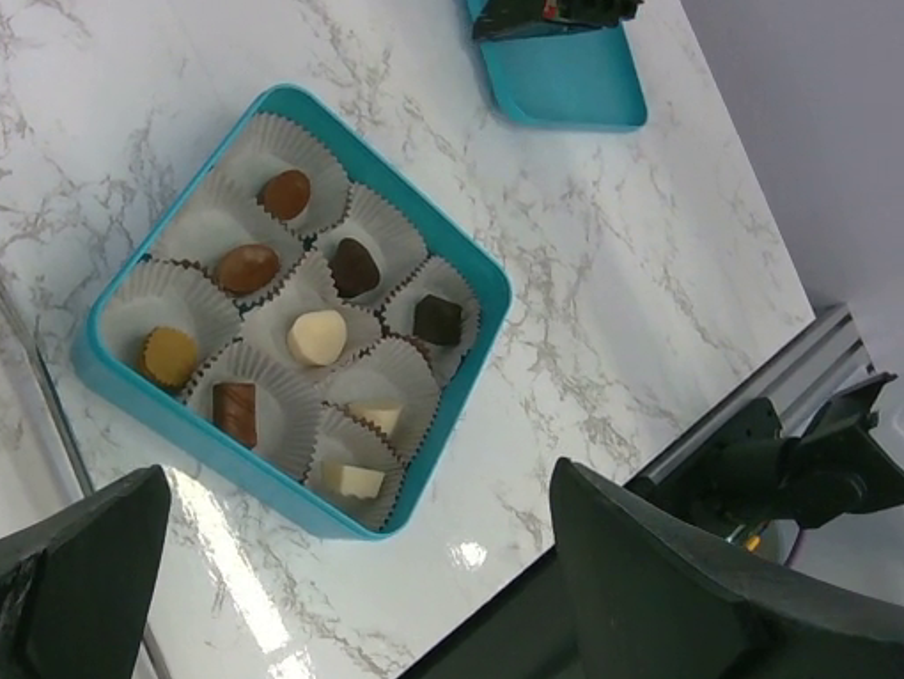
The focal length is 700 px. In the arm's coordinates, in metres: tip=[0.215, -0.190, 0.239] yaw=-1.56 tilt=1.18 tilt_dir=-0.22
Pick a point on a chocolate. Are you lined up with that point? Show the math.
Chocolate: pixel (318, 337)
Going straight down, the gripper lands at: (143, 527)
Error right in the image ≈ 0.083 m
Error up in the image ≈ 0.105 m
Image right, in the arm's axes = (cos(yaw), sin(yaw)) = (cos(-1.56), sin(-1.56)) = (0.011, -1.000)
Image up, in the arm's axes = (-sin(yaw), cos(yaw)) = (1.000, 0.011)
Move = error right × image right + error up × image up = 0.083 × (0.011, -1.000) + 0.105 × (1.000, 0.011) = (0.106, -0.082) m
New position = tip + move = (0.215, -0.190) + (0.106, -0.082) = (0.321, -0.272) m
Distance to move = √(0.106² + (-0.082)²) = 0.134 m
Lined up (within 0.02 m)? 0.134 ≥ 0.02, so no
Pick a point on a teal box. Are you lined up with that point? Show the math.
Teal box: pixel (197, 440)
Going straight down, the gripper lands at: (143, 527)
Error right in the image ≈ 0.014 m
Error up in the image ≈ 0.039 m
Image right, in the arm's axes = (cos(yaw), sin(yaw)) = (cos(-1.56), sin(-1.56)) = (0.011, -1.000)
Image up, in the arm's axes = (-sin(yaw), cos(yaw)) = (1.000, 0.011)
Move = error right × image right + error up × image up = 0.014 × (0.011, -1.000) + 0.039 × (1.000, 0.011) = (0.039, -0.014) m
New position = tip + move = (0.215, -0.190) + (0.039, -0.014) = (0.254, -0.204) m
Distance to move = √(0.039² + (-0.014)²) = 0.041 m
Lined up (within 0.02 m)? 0.041 ≥ 0.02, so no
